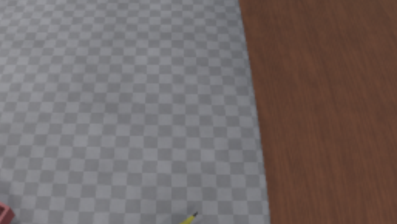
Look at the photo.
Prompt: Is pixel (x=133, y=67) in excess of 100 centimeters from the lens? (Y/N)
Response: N

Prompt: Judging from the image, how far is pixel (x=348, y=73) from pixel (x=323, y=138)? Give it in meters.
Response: 0.379 meters

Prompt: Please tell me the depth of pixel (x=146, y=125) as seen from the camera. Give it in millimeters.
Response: 448 millimeters

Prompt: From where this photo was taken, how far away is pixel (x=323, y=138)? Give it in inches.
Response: 60.8 inches

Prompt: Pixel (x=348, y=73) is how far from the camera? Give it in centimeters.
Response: 176.1 centimeters

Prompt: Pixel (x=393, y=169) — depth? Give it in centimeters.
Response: 148.9 centimeters

